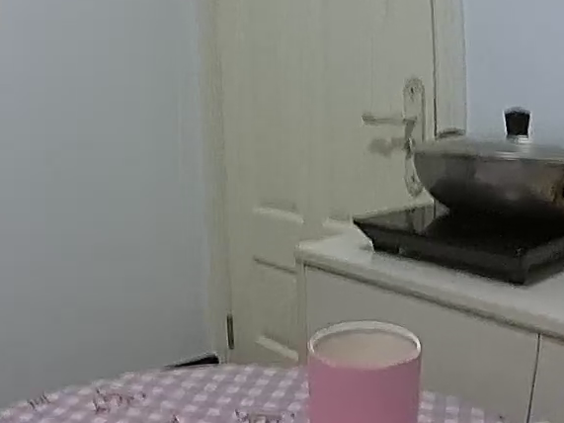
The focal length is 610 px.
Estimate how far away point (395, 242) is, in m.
0.793
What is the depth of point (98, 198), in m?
1.792
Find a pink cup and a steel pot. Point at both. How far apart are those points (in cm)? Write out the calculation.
Pink cup: pixel (362, 369), depth ≈ 38.7 cm
Steel pot: pixel (511, 177), depth ≈ 71.3 cm
Difference across the image ≈ 29.7 cm
Depth difference = 71.3 - 38.7 = 32.6 cm
Distance = sqrt(difference across the image^2 + depth difference^2) = sqrt(29.7^2 + 32.6^2) = 44.1 cm
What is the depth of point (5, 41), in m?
1.539
